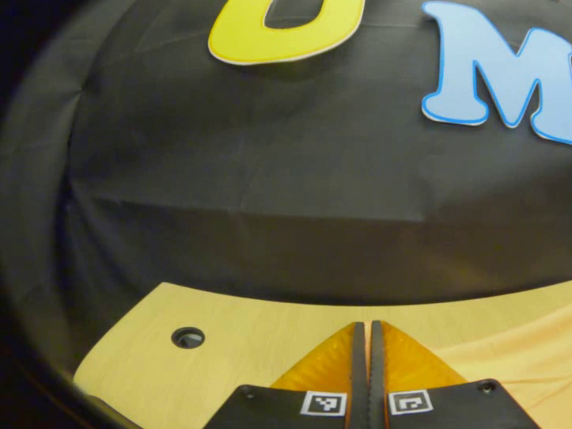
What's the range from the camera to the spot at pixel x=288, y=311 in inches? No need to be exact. 17 in
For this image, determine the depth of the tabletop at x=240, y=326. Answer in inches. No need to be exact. 16 in
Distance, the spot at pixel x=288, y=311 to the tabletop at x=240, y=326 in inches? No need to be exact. 4 in
